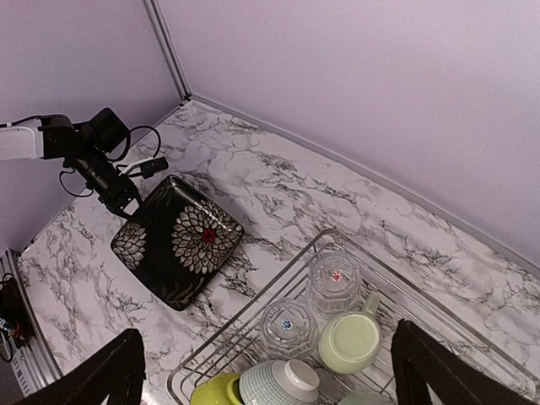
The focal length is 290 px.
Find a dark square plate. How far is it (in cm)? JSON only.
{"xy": [177, 255], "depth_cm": 49.2}
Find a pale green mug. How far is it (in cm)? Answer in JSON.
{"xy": [349, 342], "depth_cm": 28.1}
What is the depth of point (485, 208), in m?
0.419
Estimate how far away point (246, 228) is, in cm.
53.7
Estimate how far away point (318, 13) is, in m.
0.397
